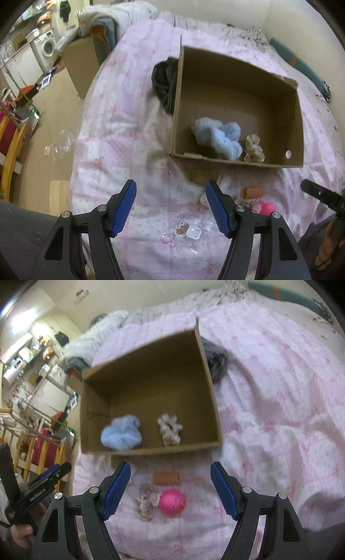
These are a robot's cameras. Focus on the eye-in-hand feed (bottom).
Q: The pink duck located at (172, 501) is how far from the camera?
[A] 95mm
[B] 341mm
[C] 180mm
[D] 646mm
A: [C]
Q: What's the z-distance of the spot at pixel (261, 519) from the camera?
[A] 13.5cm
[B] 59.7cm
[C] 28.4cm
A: [A]
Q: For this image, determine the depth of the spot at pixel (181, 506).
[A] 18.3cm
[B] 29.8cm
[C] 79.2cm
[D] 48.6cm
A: [A]
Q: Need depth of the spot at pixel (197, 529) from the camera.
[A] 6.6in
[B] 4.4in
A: [A]
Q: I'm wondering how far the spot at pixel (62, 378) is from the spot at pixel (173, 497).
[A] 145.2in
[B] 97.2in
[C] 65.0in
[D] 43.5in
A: [D]
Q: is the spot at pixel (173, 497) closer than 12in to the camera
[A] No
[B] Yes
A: [B]
